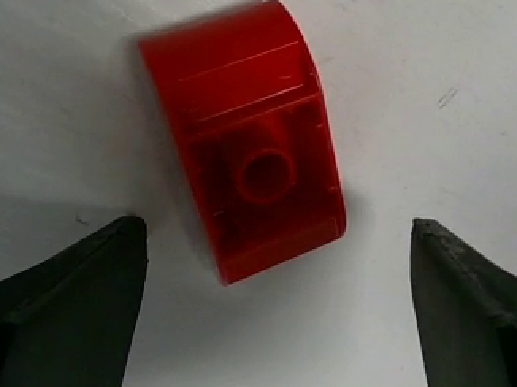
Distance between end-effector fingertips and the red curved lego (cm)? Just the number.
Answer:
3
